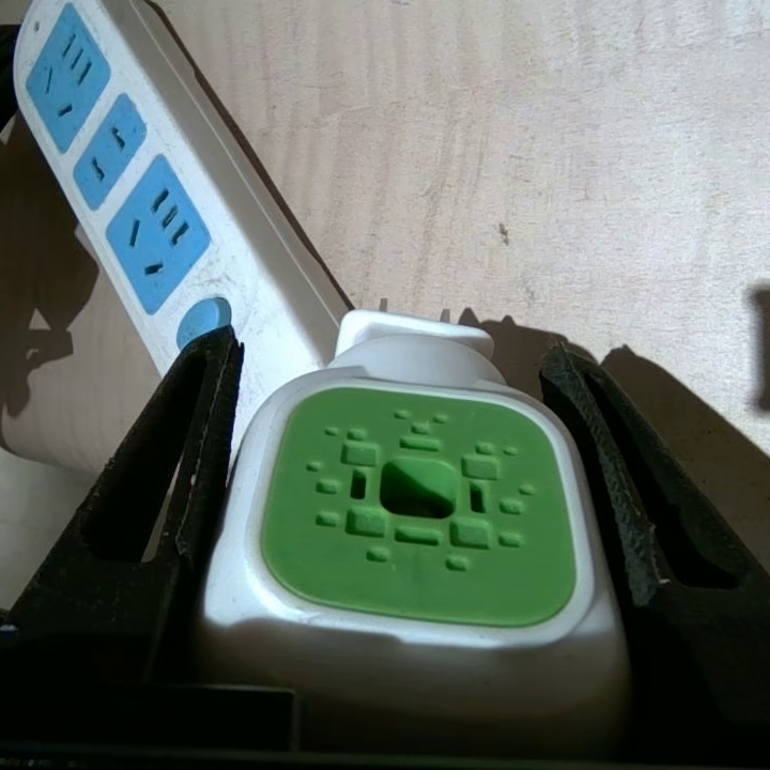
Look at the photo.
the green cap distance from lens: 3.3 inches
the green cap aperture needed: 1.4 inches
